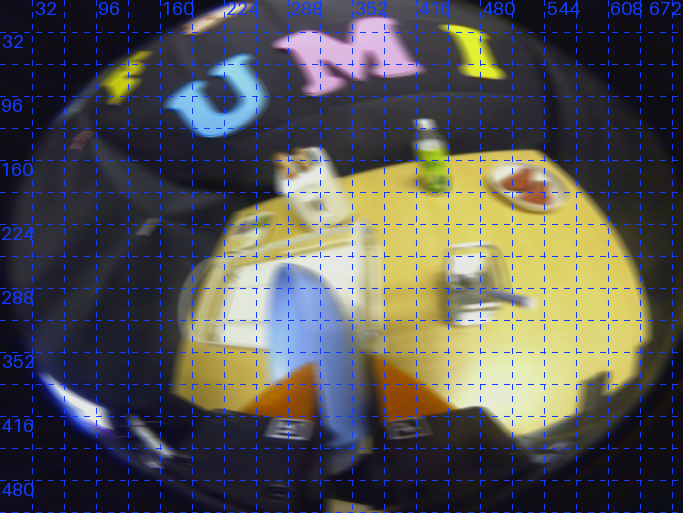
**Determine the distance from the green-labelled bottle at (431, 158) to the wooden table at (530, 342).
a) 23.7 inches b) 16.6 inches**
b) 16.6 inches

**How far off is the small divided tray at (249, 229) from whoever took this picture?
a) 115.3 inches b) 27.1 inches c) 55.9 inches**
b) 27.1 inches

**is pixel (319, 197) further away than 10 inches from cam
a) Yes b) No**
a) Yes

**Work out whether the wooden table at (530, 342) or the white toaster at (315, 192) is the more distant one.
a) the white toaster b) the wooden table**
a) the white toaster

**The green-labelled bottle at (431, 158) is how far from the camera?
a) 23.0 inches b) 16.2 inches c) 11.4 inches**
b) 16.2 inches

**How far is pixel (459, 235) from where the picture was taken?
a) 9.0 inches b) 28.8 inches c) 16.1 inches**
c) 16.1 inches

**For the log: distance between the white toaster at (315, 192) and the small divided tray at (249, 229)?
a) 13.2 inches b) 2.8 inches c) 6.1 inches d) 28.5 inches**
a) 13.2 inches

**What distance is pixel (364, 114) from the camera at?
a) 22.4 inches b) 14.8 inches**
a) 22.4 inches

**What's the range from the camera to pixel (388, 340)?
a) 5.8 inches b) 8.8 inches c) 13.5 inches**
c) 13.5 inches

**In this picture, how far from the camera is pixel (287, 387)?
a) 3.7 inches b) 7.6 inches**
a) 3.7 inches

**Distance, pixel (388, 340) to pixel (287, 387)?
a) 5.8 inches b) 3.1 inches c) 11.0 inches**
c) 11.0 inches

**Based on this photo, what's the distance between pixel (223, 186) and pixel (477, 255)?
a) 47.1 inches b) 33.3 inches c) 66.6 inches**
b) 33.3 inches

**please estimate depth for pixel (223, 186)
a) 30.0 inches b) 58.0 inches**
a) 30.0 inches

